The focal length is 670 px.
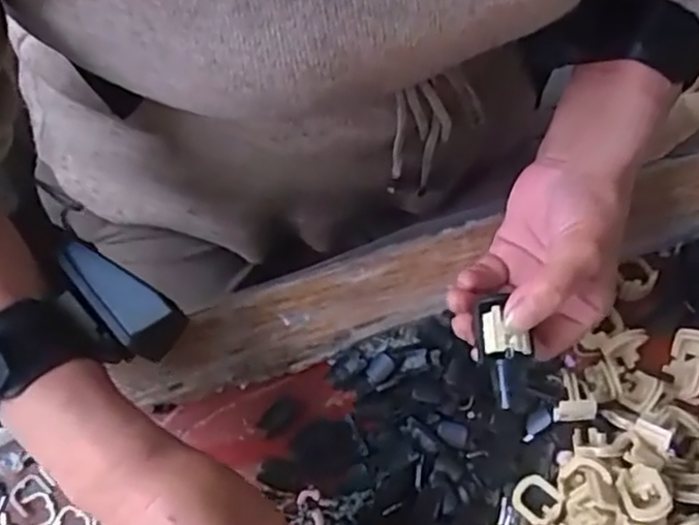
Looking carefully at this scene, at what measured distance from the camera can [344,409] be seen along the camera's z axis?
37.8 centimetres

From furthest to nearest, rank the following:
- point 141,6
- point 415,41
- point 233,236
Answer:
point 233,236, point 415,41, point 141,6

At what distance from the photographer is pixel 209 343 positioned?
368 mm

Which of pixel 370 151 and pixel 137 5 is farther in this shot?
pixel 370 151

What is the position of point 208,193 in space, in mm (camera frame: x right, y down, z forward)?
(-88, -43, 421)

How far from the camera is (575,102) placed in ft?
1.162

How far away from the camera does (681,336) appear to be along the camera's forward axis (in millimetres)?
380

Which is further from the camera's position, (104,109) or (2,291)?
(104,109)

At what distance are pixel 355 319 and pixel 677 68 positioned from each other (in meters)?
0.215

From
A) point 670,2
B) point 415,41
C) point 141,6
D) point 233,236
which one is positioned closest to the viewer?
point 141,6

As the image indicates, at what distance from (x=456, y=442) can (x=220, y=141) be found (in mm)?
208

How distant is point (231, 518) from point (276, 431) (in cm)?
10.2

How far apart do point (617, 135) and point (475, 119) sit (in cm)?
9.9

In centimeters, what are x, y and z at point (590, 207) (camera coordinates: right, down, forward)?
(11.3, -2.6, 31.5)

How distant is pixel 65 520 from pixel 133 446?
0.420 feet

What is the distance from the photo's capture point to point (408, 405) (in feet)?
1.230

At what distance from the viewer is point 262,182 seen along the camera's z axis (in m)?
0.400

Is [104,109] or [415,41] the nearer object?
[415,41]

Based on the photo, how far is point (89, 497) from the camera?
0.905ft

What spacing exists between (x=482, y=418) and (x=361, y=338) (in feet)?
0.261

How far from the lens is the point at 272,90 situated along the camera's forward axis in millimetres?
263

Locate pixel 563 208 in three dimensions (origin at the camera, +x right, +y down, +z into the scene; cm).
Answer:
(10.3, -2.6, 32.4)

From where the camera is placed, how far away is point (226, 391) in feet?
1.250
